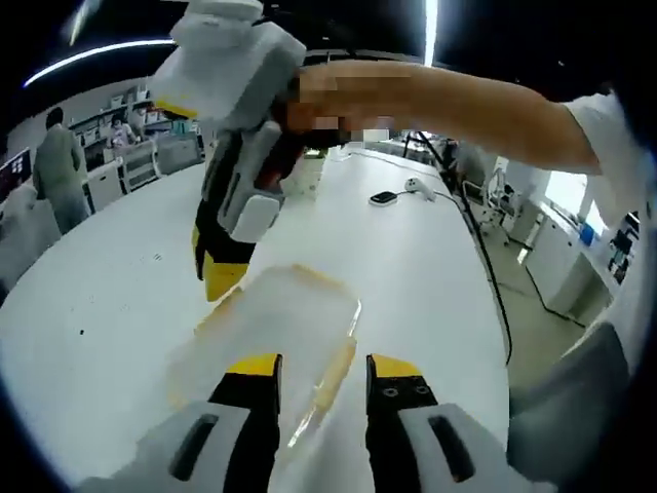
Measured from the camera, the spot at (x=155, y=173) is 1.966 metres away.
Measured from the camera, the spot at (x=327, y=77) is 0.084 metres away.
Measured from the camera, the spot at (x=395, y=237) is 0.443 metres away.
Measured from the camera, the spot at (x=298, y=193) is 0.557 metres away.
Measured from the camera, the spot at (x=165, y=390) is 0.148 metres away.
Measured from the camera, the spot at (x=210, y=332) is 0.223 metres away.
